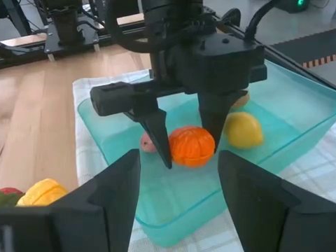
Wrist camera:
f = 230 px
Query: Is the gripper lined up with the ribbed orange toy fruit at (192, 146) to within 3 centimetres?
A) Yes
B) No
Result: B)
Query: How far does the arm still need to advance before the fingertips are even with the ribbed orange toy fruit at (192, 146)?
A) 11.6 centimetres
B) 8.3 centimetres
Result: A)
